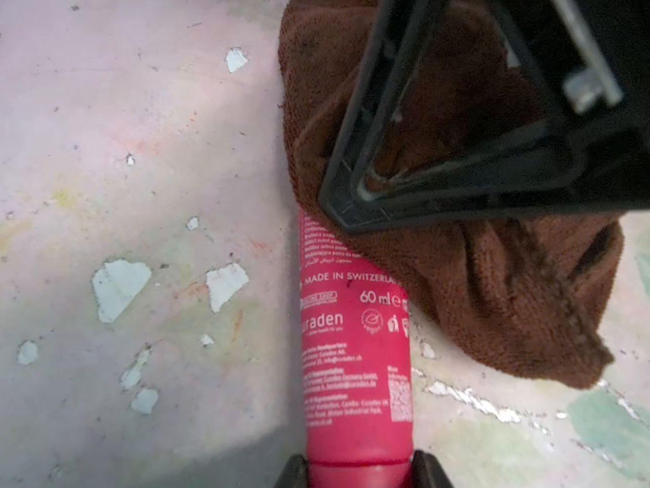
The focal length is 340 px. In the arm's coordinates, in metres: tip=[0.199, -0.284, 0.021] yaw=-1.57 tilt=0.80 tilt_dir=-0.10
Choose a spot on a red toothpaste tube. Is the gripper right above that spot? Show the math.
Red toothpaste tube: pixel (357, 350)
Going straight down, the gripper lands at: (361, 456)
Offset right in the image ~ -0.003 m
Offset up in the image ~ 0.026 m
Image right, in the arm's axes = (cos(yaw), sin(yaw)) = (cos(-1.57), sin(-1.57)) = (0.001, -1.000)
Image up, in the arm's axes = (-sin(yaw), cos(yaw)) = (1.000, 0.001)
Move = offset right * image right + offset up * image up = -0.003 * (0.001, -1.000) + 0.026 * (1.000, 0.001) = (0.026, 0.003) m
Target = tip + move = (0.199, -0.284) + (0.026, 0.003) = (0.225, -0.281) m
Length of the move = sqrt(0.026**2 + 0.003**2) = 0.026 m
Lined up (within 0.02 m)? 0.026 >= 0.02, so no
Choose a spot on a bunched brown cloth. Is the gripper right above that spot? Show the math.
Bunched brown cloth: pixel (516, 289)
Going straight down, the gripper lands at: (361, 456)
Offset right in the image ~ 0.034 m
Offset up in the image ~ 0.038 m
Image right, in the arm's axes = (cos(yaw), sin(yaw)) = (cos(-1.57), sin(-1.57)) = (0.001, -1.000)
Image up, in the arm's axes = (-sin(yaw), cos(yaw)) = (1.000, 0.001)
Move = offset right * image right + offset up * image up = 0.034 * (0.001, -1.000) + 0.038 * (1.000, 0.001) = (0.038, -0.034) m
Target = tip + move = (0.199, -0.284) + (0.038, -0.034) = (0.237, -0.318) m
Length of the move = sqrt(0.038**2 + (-0.034)**2) = 0.051 m
Lined up (within 0.02 m)? 0.051 >= 0.02, so no
